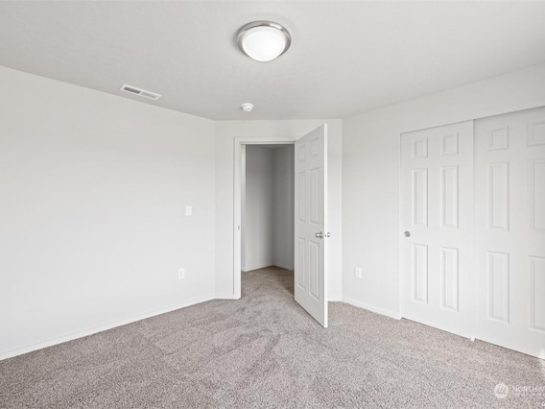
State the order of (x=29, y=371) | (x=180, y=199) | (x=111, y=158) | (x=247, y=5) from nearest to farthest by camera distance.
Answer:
(x=247, y=5)
(x=29, y=371)
(x=111, y=158)
(x=180, y=199)

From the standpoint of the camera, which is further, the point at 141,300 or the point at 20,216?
the point at 141,300

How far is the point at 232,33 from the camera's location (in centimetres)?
170

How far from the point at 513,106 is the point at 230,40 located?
2.31 meters

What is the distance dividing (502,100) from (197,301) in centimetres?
362

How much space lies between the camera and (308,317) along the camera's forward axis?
2920 mm

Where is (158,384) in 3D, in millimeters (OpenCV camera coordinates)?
(-771, 1215, 1807)

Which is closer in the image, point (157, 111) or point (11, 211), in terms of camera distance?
point (11, 211)

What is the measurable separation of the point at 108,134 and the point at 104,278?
4.58 feet

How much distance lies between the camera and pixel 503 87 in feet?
7.66

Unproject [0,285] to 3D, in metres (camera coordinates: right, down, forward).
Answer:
(-2.11, 0.63, 2.02)

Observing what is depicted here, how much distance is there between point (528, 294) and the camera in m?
2.29

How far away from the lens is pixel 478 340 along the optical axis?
8.23 feet

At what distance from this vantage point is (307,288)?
123 inches

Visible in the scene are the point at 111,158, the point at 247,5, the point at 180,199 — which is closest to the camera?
the point at 247,5

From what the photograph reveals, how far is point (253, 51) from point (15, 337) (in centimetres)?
283

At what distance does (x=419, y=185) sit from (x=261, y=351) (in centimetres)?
222

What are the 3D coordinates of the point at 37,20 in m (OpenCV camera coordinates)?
(-1.37, -1.07, 1.54)

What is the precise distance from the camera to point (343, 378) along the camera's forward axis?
1.90 m

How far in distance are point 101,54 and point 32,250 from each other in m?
1.65

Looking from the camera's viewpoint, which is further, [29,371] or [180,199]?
[180,199]

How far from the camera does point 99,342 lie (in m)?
2.32

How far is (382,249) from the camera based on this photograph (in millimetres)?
3103
